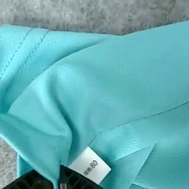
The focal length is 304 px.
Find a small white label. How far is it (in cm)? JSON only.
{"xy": [91, 168], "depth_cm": 15.9}
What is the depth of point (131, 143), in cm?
15.6
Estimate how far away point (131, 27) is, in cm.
14.5
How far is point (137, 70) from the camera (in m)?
0.142
